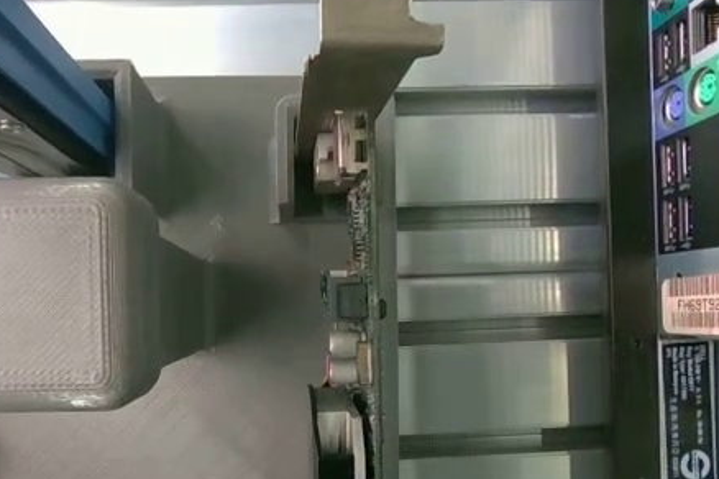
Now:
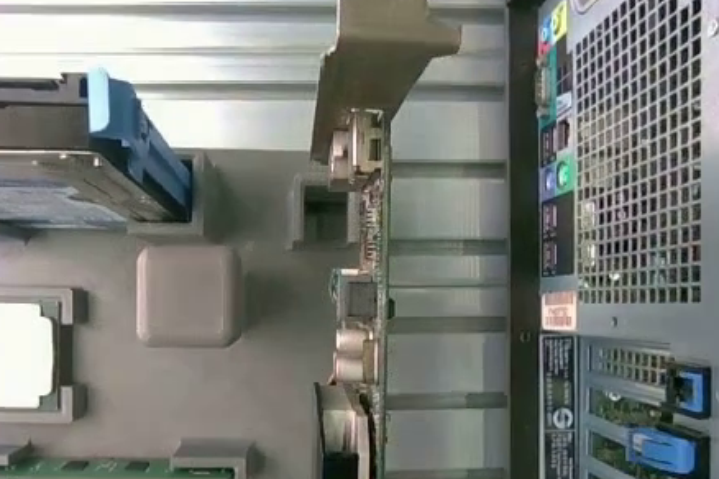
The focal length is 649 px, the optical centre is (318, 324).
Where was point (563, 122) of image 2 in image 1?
[705, 5]
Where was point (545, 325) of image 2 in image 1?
[670, 326]
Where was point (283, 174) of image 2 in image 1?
[263, 114]
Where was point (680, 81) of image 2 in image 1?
out of view
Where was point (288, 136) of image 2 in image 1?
[275, 54]
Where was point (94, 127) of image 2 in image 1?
out of view
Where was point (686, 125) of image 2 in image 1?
out of view
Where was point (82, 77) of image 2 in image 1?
out of view
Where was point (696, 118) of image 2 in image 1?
out of view
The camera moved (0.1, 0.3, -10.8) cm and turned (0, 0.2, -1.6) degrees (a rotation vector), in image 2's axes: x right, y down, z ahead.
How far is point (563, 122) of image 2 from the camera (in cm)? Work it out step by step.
In image 1: (705, 5)
Lens distortion: small
Without the rotation = (705, 5) rotated by (0, -0.2, 1.6) degrees = (711, 17)
Parallax in x = 711 - 563 = 148 px
Pixels from centre = 711 - 318 = 393 px
Depth = (focal length × move right - pixels from centre × move ahead) / parallax = (649 × 0.1 - 393 × (-10.8)) / 148 = (64.9 - (-4244.4)) / 148 = 4309.3 / 148 = 29.1 cm
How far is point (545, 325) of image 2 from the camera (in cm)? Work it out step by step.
In image 1: (670, 326)
Lens distortion: small
Without the rotation = (670, 326) rotated by (0, -0.2, 1.6) degrees = (667, 336)
Parallax in x = 667 - 545 = 122 px
Pixels from centre = 667 - 318 = 349 px
Depth = (focal length × move right - pixels from centre × move ahead) / parallax = (649 × 0.1 - 349 × (-10.8)) / 122 = (64.9 - (-3769.2)) / 122 = 3834.1 / 122 = 31.4 cm
